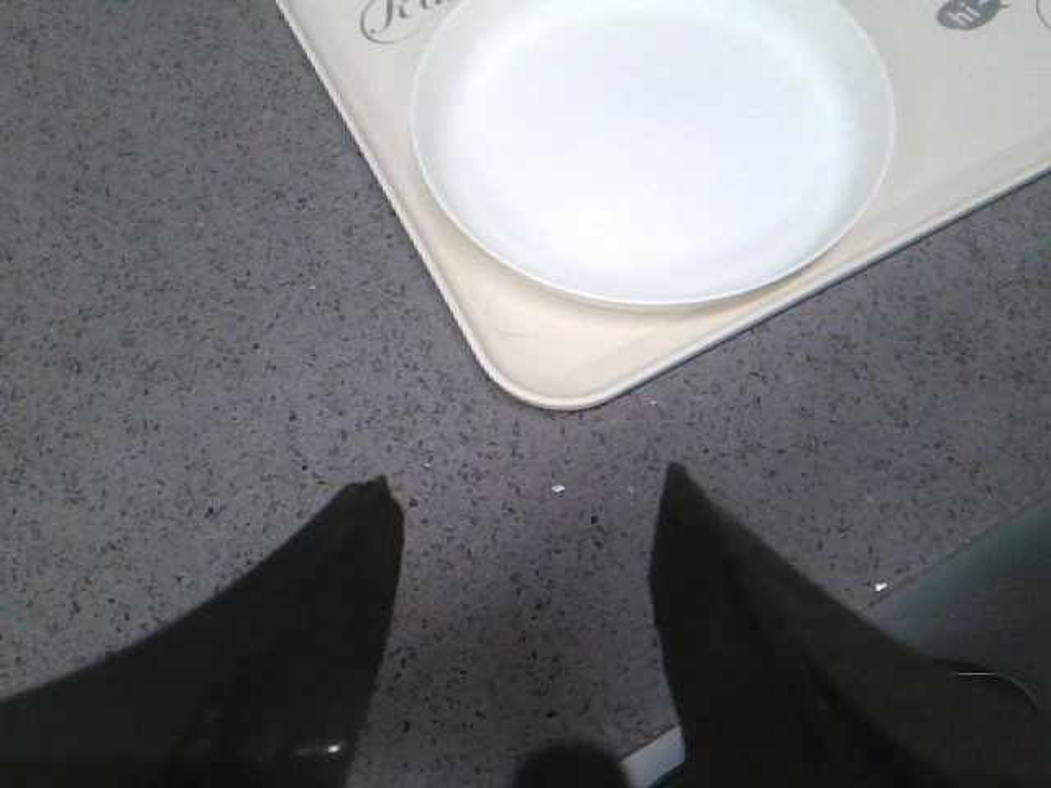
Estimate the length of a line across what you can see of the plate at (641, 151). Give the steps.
True size: about 17.8 cm
Opposite edges: (416, 153), (889, 153)
Size in the image = 889 - 416 = 473 px
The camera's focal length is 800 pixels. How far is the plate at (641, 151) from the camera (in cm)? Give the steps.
Distance from the camera = focal length * true size / size in the image = 800 * 17.8 / 473 = 30.1 cm
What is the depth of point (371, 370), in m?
0.29
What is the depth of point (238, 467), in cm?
27.8
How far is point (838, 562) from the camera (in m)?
0.25
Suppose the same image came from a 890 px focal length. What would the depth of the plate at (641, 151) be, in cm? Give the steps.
Distance from the camera = focal length * true size / size in the image = 890 * 17.8 / 473 = 33.5 cm
